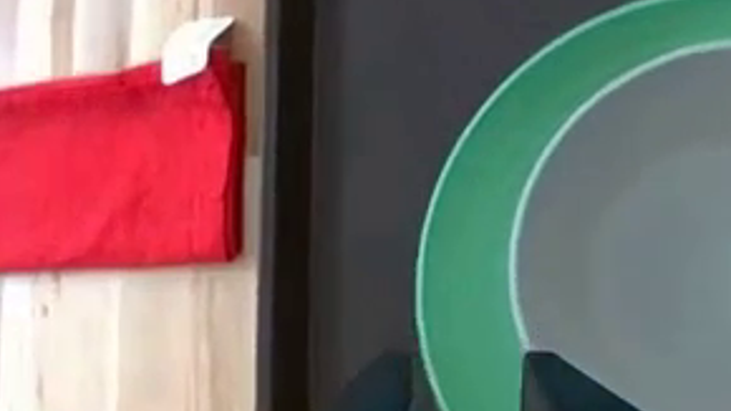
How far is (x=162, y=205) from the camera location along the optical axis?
0.468 m

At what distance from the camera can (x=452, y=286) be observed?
374 millimetres

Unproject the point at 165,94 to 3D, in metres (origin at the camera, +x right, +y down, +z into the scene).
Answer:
(-0.114, -0.063, 0.476)

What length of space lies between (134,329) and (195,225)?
0.238 ft

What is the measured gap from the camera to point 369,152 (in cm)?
43.2

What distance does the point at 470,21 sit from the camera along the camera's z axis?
1.390 feet

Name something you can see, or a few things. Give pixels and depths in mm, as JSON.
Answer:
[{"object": "green plate", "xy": [472, 273], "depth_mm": 377}]

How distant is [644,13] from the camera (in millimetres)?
352

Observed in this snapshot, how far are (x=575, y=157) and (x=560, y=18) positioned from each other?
106mm

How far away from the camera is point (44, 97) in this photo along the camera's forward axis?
509mm

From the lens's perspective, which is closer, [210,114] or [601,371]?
[601,371]

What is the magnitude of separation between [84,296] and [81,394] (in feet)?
0.188

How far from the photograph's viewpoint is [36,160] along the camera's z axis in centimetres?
50.8

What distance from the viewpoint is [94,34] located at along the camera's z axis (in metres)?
0.516

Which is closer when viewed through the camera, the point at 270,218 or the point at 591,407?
the point at 591,407

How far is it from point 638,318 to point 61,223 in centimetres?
33.4

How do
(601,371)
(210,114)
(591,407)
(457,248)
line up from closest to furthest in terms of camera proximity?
1. (591,407)
2. (601,371)
3. (457,248)
4. (210,114)

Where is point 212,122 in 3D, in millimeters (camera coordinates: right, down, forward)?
(-84, -45, 461)
